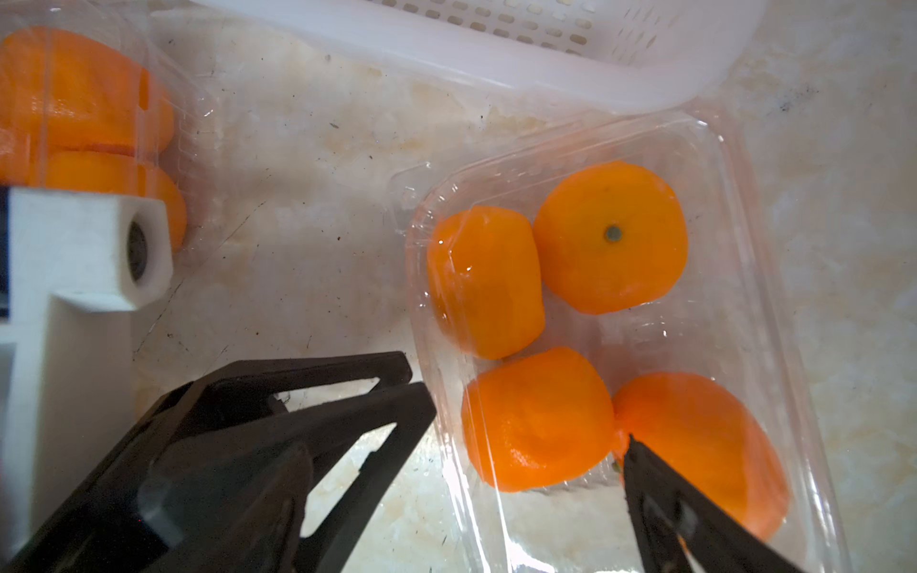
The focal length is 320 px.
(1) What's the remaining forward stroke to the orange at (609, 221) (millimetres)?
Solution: Roughly 91 millimetres
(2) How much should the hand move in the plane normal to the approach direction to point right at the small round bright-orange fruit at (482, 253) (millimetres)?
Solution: Right: 9 millimetres, then up: 27 millimetres
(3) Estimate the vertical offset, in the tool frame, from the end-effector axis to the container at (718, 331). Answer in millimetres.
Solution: Down: 28 millimetres
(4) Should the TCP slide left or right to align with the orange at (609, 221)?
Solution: Right
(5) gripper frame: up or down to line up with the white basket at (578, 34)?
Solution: Up
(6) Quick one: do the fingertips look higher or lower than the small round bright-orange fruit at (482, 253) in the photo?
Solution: Lower
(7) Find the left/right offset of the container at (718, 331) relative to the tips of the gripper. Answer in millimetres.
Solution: Right: 159 millimetres
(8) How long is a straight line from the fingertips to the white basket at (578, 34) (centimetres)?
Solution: Roughly 24.5 centimetres
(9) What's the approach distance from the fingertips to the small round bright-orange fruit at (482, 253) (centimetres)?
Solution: Roughly 9.0 centimetres
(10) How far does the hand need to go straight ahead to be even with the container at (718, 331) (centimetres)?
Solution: Roughly 10.6 centimetres
